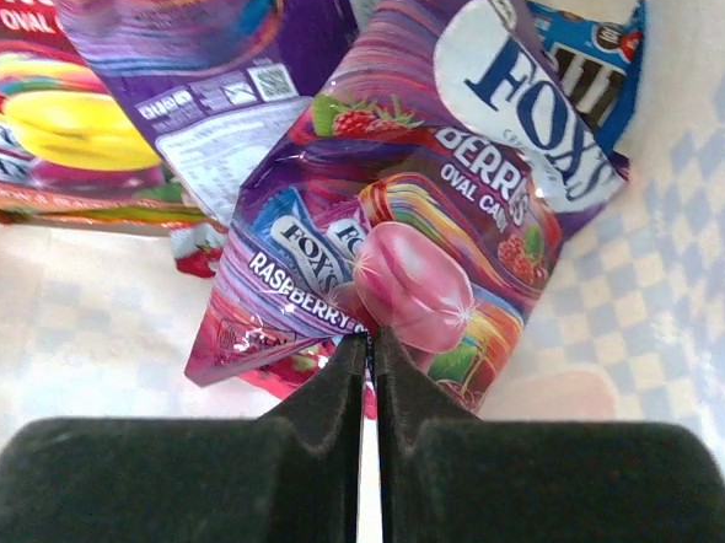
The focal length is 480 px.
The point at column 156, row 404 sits 21.8 centimetres from the camera.
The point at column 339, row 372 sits 10.4 centimetres from the camera.
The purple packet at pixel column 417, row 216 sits 14.4 centimetres from the camera.
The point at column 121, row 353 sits 22.3 centimetres from the camera.
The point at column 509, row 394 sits 21.6 centimetres from the camera.
